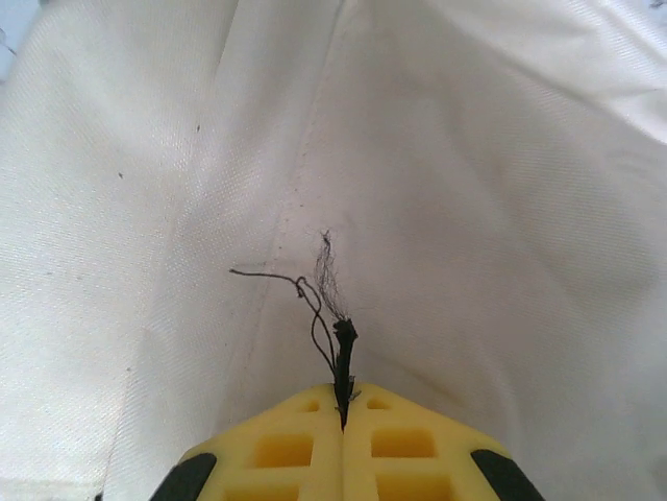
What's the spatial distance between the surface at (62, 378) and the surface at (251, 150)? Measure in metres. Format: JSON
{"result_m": 0.084}
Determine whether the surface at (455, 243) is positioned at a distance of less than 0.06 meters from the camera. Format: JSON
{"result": false}
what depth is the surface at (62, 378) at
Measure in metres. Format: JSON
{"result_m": 0.114}
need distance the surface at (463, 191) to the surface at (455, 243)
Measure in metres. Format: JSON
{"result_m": 0.016}
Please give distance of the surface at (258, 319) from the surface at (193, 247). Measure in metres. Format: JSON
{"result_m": 0.027}
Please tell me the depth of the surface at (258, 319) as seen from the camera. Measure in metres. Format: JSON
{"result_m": 0.114}
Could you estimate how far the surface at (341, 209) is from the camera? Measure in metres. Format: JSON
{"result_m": 0.119}
